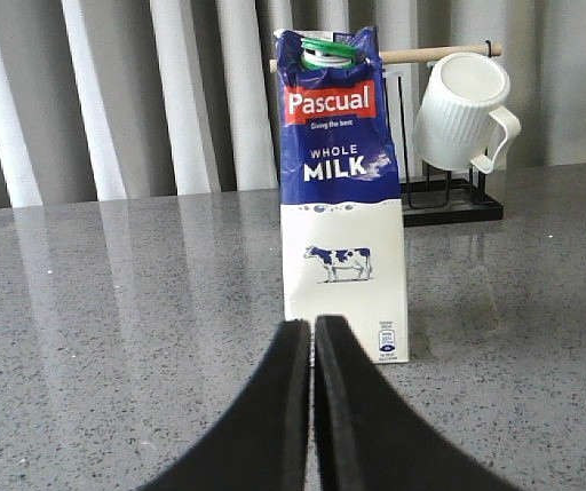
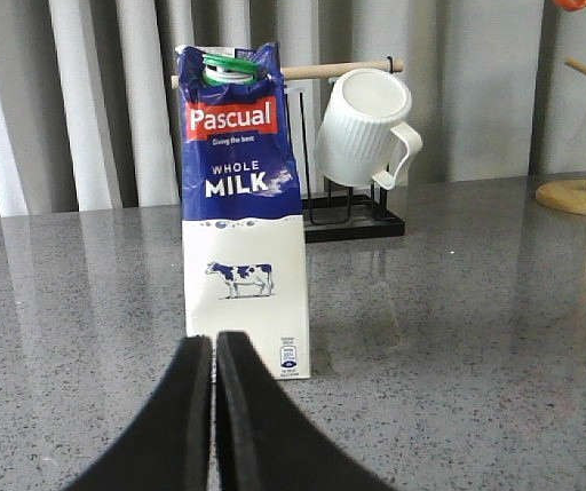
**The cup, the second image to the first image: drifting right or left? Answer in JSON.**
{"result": "right"}

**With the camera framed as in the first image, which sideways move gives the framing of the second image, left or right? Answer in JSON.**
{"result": "right"}

